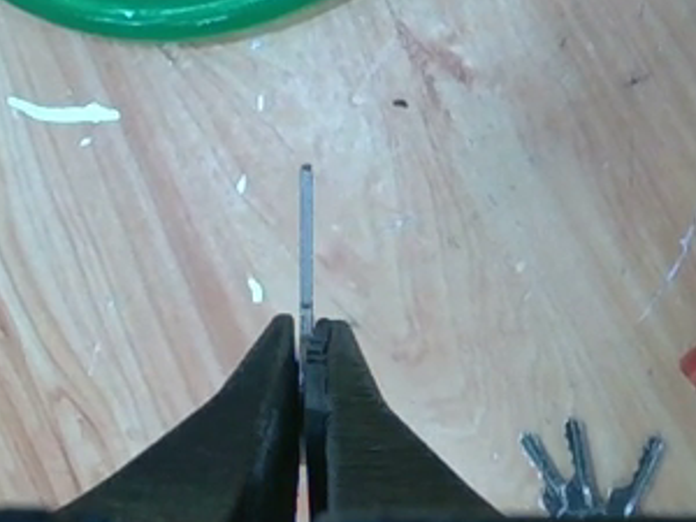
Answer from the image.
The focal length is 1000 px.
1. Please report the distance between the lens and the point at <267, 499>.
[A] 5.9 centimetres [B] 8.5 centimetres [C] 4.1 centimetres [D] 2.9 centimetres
B
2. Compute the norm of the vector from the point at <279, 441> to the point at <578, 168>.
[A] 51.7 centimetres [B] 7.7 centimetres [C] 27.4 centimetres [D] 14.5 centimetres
D
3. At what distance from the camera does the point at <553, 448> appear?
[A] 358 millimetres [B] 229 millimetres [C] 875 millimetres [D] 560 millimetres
B
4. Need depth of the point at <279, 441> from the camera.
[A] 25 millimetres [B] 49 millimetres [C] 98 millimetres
C
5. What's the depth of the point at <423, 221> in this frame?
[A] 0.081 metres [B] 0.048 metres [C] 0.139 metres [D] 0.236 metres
D
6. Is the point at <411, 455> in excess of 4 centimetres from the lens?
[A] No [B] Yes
B
